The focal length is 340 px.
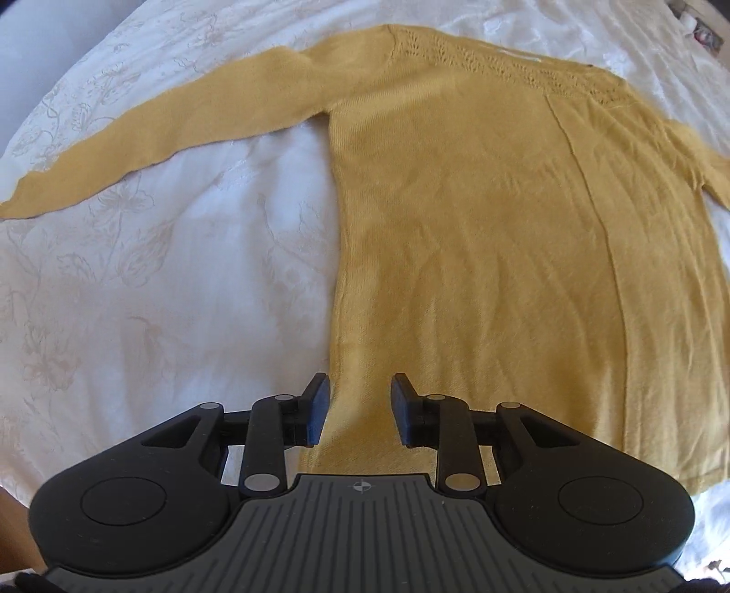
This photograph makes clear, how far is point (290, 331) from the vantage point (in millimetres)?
213

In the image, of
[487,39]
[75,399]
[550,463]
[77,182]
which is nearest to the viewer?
[550,463]

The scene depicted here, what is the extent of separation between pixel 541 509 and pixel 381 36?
1.346ft

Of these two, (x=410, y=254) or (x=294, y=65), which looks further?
(x=294, y=65)

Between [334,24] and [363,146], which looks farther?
[334,24]

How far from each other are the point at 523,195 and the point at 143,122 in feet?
1.22

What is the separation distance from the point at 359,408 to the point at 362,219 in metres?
0.13

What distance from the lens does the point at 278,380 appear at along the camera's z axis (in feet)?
0.67

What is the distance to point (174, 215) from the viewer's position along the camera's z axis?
0.23 meters

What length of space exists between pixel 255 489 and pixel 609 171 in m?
0.35

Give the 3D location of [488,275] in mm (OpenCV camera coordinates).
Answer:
(85, -24, 216)

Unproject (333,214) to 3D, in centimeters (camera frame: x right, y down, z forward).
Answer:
(-1.9, -6.9, 23.7)

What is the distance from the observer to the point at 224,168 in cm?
24.9

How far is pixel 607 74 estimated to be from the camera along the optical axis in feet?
0.93

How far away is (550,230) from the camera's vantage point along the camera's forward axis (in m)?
0.22

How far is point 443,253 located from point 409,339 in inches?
2.47

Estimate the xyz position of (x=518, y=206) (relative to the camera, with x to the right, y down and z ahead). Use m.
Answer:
(0.118, -0.078, 0.229)

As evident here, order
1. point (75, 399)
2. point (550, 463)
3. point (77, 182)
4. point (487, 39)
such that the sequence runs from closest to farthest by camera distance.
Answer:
point (550, 463)
point (75, 399)
point (77, 182)
point (487, 39)

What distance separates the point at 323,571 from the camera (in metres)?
0.04

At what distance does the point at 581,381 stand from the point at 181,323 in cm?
27.3

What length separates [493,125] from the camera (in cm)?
25.1

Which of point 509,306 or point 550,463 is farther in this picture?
point 509,306

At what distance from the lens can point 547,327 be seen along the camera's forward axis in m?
0.20
